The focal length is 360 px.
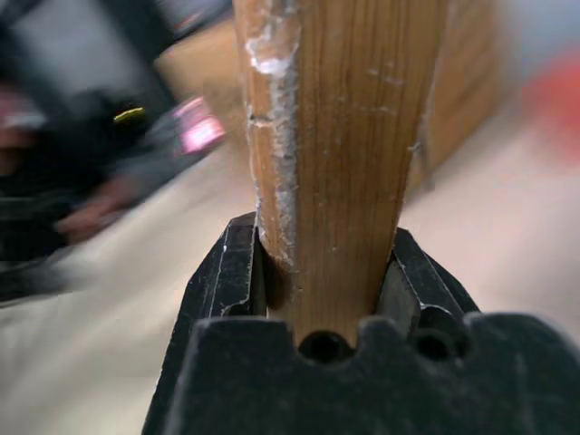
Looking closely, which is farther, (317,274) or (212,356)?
(317,274)

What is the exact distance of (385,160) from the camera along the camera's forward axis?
6.9 cm

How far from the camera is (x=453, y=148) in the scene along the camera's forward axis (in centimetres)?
38.0

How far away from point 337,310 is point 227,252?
0.03m

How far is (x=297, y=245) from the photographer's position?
0.238 ft

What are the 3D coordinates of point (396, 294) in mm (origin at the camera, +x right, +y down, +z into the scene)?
(24, 17, 77)

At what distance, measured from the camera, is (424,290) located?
6.9 centimetres

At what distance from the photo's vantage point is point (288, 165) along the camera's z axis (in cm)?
6.8

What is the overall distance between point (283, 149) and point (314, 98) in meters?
0.01

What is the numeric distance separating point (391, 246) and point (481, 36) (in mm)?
394

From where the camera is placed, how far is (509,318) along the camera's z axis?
0.06m

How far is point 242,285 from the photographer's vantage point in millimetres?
68

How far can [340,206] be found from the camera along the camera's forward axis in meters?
0.07

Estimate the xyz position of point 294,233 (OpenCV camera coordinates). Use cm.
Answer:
(0.2, 0.3, 7.1)

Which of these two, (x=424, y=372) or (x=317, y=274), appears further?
(x=317, y=274)

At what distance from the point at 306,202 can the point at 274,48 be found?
2.8 cm

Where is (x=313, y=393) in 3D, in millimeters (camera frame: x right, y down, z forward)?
(4, 25, 50)

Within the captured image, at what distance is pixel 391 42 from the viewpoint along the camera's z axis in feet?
0.20

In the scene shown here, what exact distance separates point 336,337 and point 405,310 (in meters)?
0.02

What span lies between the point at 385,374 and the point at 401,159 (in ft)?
0.13
